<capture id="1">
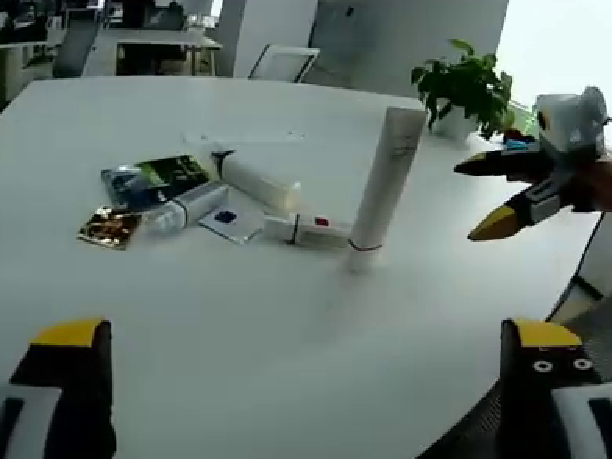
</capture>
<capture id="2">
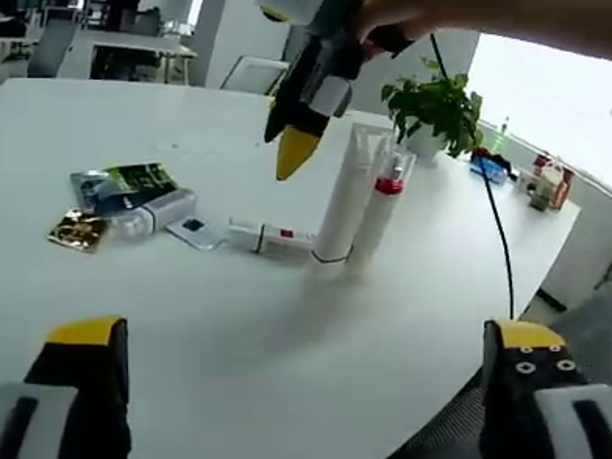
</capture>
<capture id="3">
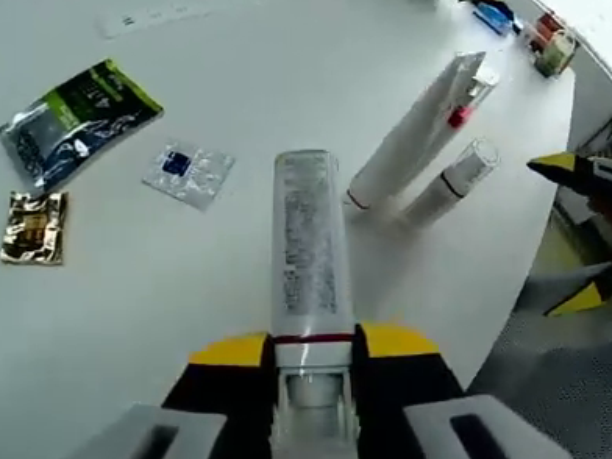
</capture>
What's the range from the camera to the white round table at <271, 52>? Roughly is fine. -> roughly 389 millimeters
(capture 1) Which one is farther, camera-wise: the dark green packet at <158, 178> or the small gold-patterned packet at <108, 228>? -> the dark green packet
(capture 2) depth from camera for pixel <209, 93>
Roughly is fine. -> roughly 1066 millimeters
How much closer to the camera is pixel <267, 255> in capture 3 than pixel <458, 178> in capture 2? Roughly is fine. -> 737 millimeters
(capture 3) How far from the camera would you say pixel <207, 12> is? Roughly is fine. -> roughly 395 millimeters
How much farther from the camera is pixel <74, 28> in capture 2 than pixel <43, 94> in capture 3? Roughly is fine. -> 1063 millimeters
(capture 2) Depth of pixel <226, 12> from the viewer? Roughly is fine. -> roughly 2337 millimeters
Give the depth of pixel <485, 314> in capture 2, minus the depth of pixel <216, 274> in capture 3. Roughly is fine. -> 155 millimeters
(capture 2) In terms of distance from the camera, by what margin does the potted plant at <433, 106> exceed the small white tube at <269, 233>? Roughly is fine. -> roughly 553 millimeters
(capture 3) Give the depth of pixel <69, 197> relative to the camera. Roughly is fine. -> roughly 230 millimeters
